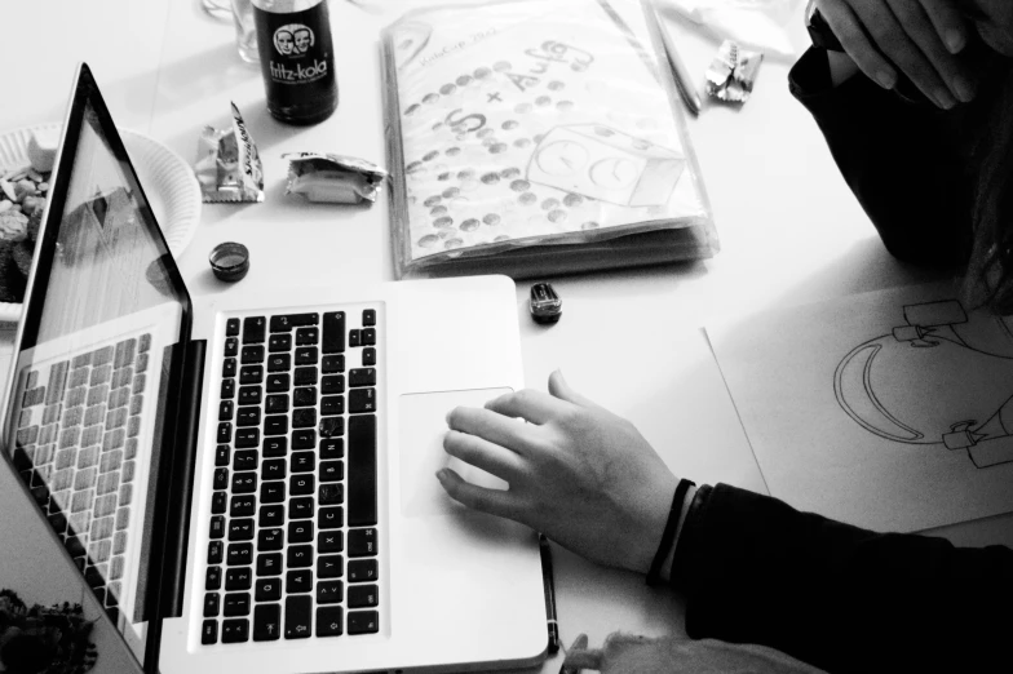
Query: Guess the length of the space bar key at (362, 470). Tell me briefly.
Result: About 8.7 centimetres.
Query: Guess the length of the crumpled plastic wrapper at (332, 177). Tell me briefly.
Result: About 8.7 centimetres.
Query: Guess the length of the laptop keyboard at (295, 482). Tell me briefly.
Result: About 25.3 centimetres.
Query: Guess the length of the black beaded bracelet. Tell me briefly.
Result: About 8.3 centimetres.
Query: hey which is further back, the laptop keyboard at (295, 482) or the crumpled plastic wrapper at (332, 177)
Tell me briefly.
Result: The crumpled plastic wrapper is the more distant one.
